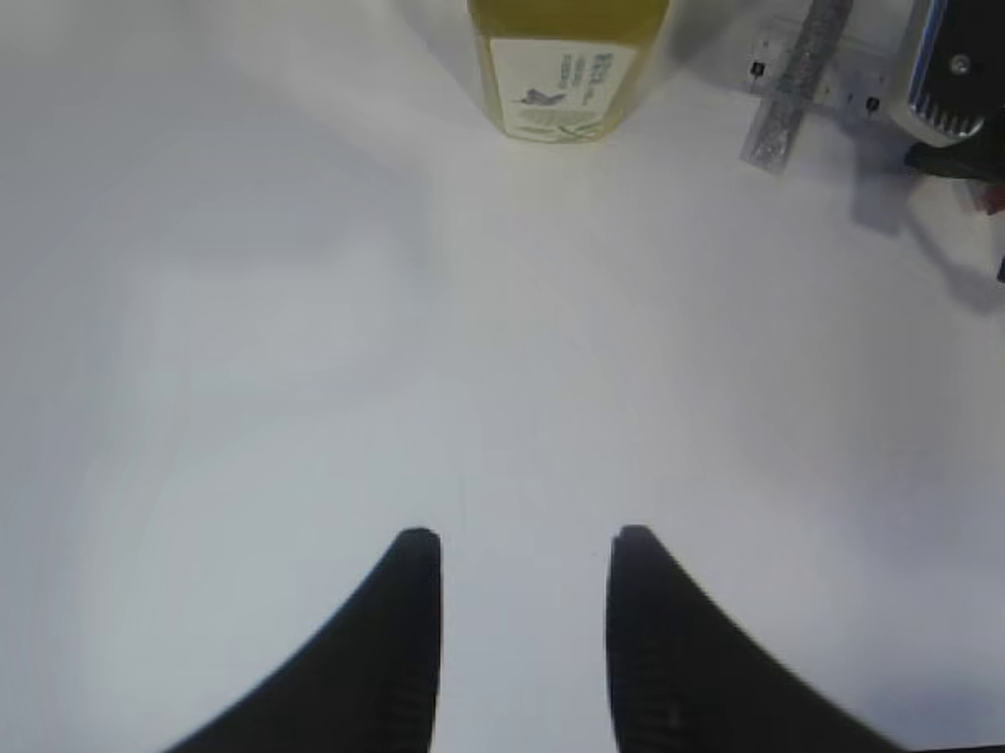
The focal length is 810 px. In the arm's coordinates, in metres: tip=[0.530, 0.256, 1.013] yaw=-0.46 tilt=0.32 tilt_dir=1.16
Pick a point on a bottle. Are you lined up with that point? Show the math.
Bottle: pixel (562, 58)
Where the gripper would land: (524, 416)
Offset right in the picture: about 0.010 m
Offset up in the picture: about 0.121 m
Picture right, in the arm's axes = (cos(yaw), sin(yaw)) = (cos(-0.46), sin(-0.46)) = (0.896, -0.444)
Picture up, in the arm's axes = (-sin(yaw), cos(yaw)) = (0.444, 0.896)
Move = offset right * picture right + offset up * picture up = 0.010 * (0.896, -0.444) + 0.121 * (0.444, 0.896) = (0.063, 0.104) m
Target = tip + move = (0.530, 0.256) + (0.063, 0.104) = (0.593, 0.360) m
Distance to move = sqrt(0.063^2 + 0.104^2) = 0.122 m
Lined up (within 0.02 m)? 0.122 >= 0.02, so no
